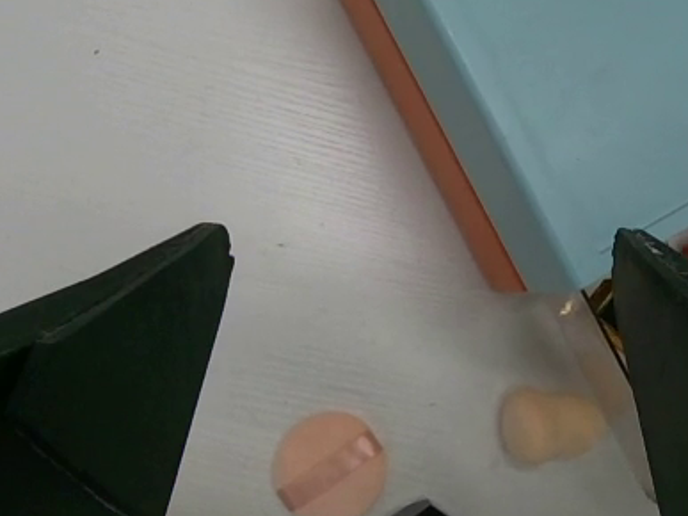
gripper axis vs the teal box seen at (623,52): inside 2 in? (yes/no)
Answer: no
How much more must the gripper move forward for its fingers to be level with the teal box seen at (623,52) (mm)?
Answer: 138
